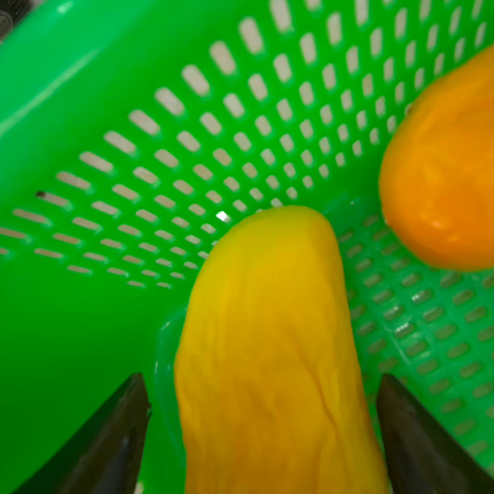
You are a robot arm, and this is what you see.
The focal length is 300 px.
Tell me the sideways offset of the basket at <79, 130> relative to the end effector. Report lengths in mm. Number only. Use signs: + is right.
-39
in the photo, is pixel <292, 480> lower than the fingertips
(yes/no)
Yes
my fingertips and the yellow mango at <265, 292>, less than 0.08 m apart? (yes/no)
Yes
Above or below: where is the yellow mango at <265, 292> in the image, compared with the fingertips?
Above
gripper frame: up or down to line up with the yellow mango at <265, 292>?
up
